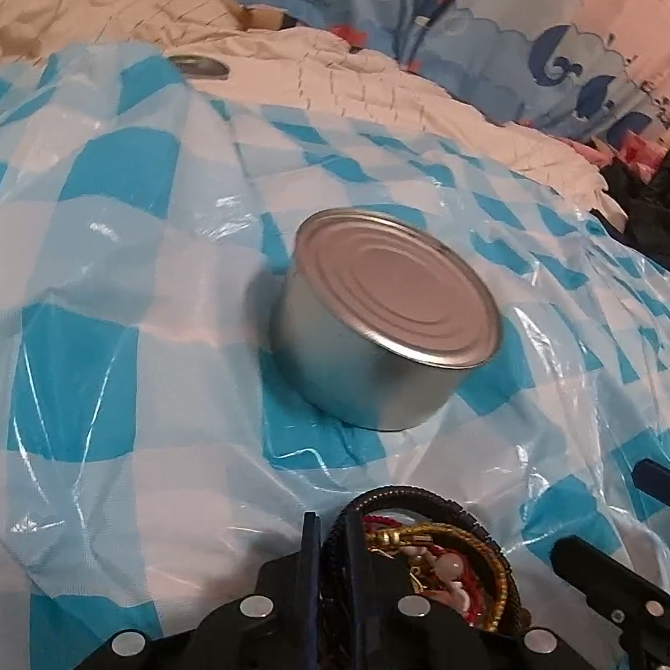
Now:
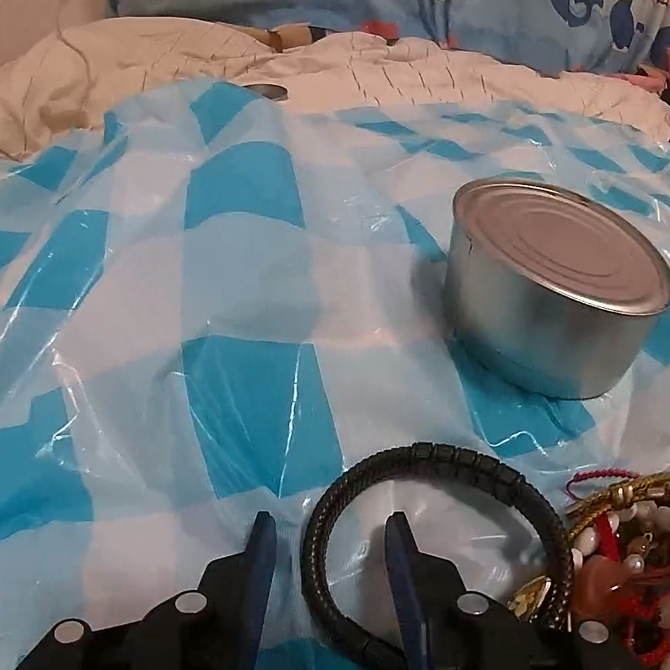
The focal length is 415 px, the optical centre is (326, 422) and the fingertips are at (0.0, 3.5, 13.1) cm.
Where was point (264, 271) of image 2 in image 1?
[112, 254]
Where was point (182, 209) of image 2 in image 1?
[63, 180]
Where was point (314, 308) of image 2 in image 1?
[148, 296]
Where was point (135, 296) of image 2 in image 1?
out of view
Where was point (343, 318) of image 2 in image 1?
[173, 311]
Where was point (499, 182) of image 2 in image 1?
[361, 214]
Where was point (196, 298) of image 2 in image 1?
[46, 268]
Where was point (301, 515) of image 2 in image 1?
[94, 482]
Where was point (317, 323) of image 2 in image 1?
[148, 310]
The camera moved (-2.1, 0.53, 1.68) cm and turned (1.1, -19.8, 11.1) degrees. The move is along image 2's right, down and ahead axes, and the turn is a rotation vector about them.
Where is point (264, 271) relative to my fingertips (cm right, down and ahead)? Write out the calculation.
Same point in image 1: (112, 254)
Lens distortion: too large to triangulate
Depth ≈ 14.9 cm
Right of the camera ≈ -2.3 cm
Down from the camera ≈ -5.7 cm
Offset = (right, down, depth) − fingertips = (-2.3, -5.7, 14.9) − (0.0, 3.5, 13.1) = (-2.3, -9.2, 1.8) cm
Would closing now pinch that exact spot? no
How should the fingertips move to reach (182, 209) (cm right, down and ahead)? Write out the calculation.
Same point in image 1: (63, 180)
Lens distortion: too large to triangulate
Depth ≈ 15.5 cm
Right of the camera ≈ -6.3 cm
Down from the camera ≈ -9.2 cm
Offset = (right, down, depth) − fingertips = (-6.3, -9.2, 15.5) − (0.0, 3.5, 13.1) = (-6.3, -12.7, 2.4) cm
Would closing now pinch that exact spot? no
